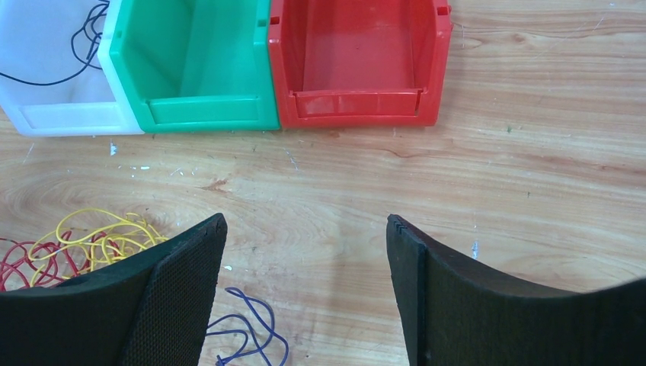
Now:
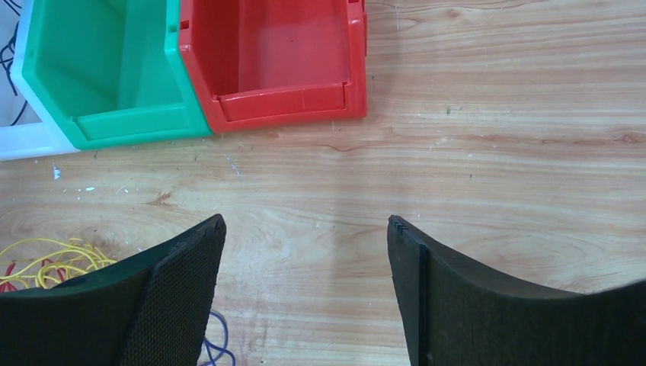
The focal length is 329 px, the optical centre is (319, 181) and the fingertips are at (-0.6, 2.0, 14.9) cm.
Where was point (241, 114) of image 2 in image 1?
[314, 112]
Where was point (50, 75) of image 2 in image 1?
[133, 57]
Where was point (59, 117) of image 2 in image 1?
[134, 98]
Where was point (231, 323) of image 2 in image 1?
[279, 314]
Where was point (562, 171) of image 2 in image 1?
[620, 198]
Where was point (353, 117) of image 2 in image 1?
[419, 126]
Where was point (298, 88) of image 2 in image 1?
[374, 92]
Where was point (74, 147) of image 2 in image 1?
[140, 129]
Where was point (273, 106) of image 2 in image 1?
[347, 106]
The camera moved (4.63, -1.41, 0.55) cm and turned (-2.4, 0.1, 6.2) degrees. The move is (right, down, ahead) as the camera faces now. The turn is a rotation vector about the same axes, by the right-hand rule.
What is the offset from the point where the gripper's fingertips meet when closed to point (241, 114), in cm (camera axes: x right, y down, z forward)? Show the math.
In image 1: (314, 112)
Lens distortion: small
Without the rotation = (314, 112) rotated by (2.4, -0.1, -6.2) degrees = (305, 98)
Disparity in x = 305 - 241 = 64 px
Pixels from centre = 305 - 319 = -14 px
Depth = (focal length * move right - pixels from centre * move ahead) / disparity = (329 * 4.63 - (-14) * 0.55) / 64 = (1523.27 - (-7.7)) / 64 = 1530.97 / 64 = 23.9 cm
Right of the camera = (x - centre x) * depth / focal length = (241 - 319) * 23.9 / 329 = -5.7 cm
Down from the camera = (y - centre y) * depth / focal length = (114 - 181) * 23.9 / 329 = -4.9 cm
Offset = (right, down, depth) - fingertips = (-5.7, -4.9, 23.9) - (-0.6, 2.0, 14.9) = (-5.1, -6.9, 9.0) cm
Would the fingertips close on that exact spot? no
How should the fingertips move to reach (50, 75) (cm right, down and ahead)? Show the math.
In image 1: (133, 57)
Lens distortion: small
Without the rotation = (133, 57) rotated by (2.4, -0.1, -6.2) degrees = (116, 62)
Disparity in x = 116 - 50 = 66 px
Pixels from centre = 116 - 319 = -203 px
Depth = (focal length * move right - pixels from centre * move ahead) / disparity = (329 * 4.63 - (-203) * 0.55) / 66 = (1523.27 - (-111.65)) / 66 = 1634.92 / 66 = 24.8 cm
Right of the camera ~ -20.6 cm
Down from the camera ~ -8.1 cm
Offset = (right, down, depth) - fingertips = (-20.6, -8.1, 24.8) - (-0.6, 2.0, 14.9) = (-20.0, -10.1, 9.9) cm
Would the fingertips close on that exact spot? no
